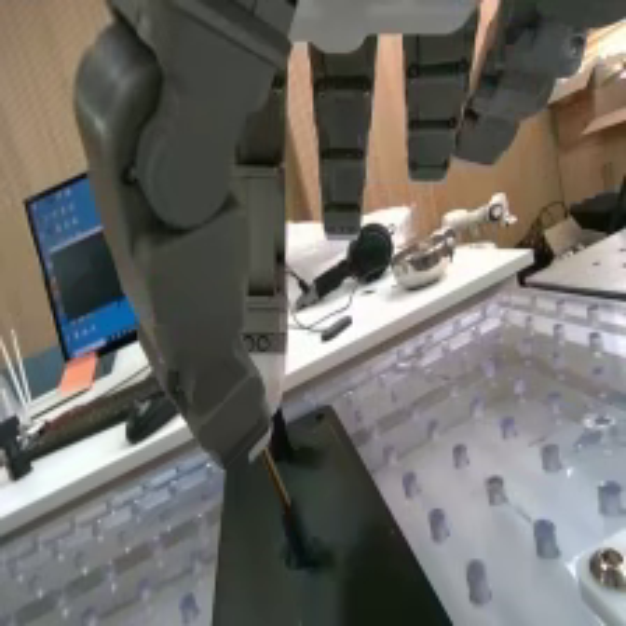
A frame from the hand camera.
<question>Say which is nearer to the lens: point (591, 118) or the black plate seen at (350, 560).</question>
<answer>the black plate seen at (350, 560)</answer>
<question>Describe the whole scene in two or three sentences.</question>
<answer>A grey robotic hand reaches down over a dark flat board, with a thin stick near its fingertip. Behind it, a white desk holds various items, including a screen with a blue display and a shiny metal bowl. A clear, studded plastic surface lies to the right, and the wall in the background looks like wood.</answer>
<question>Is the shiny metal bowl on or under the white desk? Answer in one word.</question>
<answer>On</answer>
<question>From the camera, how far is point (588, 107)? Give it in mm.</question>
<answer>2546 mm</answer>
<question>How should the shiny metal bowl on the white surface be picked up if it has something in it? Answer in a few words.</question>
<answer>Keep it level</answer>
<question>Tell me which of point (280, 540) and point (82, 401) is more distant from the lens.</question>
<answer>point (82, 401)</answer>
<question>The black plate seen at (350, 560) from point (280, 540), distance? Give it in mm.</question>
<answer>35 mm</answer>
